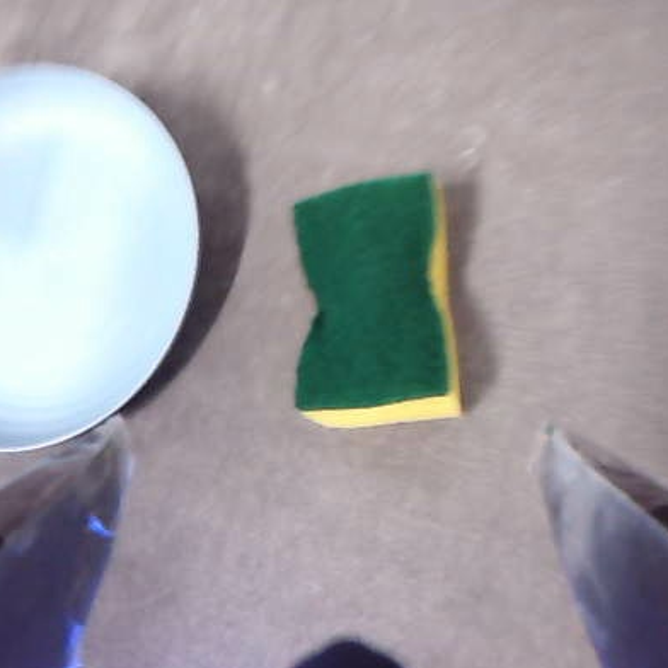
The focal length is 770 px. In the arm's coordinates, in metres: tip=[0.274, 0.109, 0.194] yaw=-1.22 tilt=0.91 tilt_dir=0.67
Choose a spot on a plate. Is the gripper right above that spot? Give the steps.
Plate: at (21, 297)
Where the gripper would land: (517, 578)
Offset right in the picture ≈ -0.264 m
Offset up in the picture ≈ 0.161 m
Picture right, in the arm's axes = (cos(yaw), sin(yaw)) = (cos(-1.22), sin(-1.22)) = (0.344, -0.939)
Picture up, in the arm's axes = (-sin(yaw), cos(yaw)) = (0.939, 0.344)
Move = offset right * picture right + offset up * picture up = -0.264 * (0.344, -0.939) + 0.161 * (0.939, 0.344) = (0.060, 0.303) m
New position = tip + move = (0.274, 0.109) + (0.060, 0.303) = (0.334, 0.412) m
Length of the move = sqrt(0.060^2 + 0.303^2) = 0.309 m
Lined up (within 0.02 m)? 0.309 >= 0.02, so no
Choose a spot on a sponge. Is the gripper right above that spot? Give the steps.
Sponge: at (380, 357)
Where the gripper would land: (517, 578)
Offset right in the picture ≈ -0.039 m
Offset up in the picture ≈ 0.080 m
Picture right, in the arm's axes = (cos(yaw), sin(yaw)) = (cos(-1.22), sin(-1.22)) = (0.344, -0.939)
Picture up, in the arm's axes = (-sin(yaw), cos(yaw)) = (0.939, 0.344)
Move = offset right * picture right + offset up * picture up = -0.039 * (0.344, -0.939) + 0.080 * (0.939, 0.344) = (0.062, 0.064) m
New position = tip + move = (0.274, 0.109) + (0.062, 0.064) = (0.336, 0.173) m
Length of the move = sqrt(0.062^2 + 0.064^2) = 0.089 m
Lined up (within 0.02 m)? 0.089 >= 0.02, so no
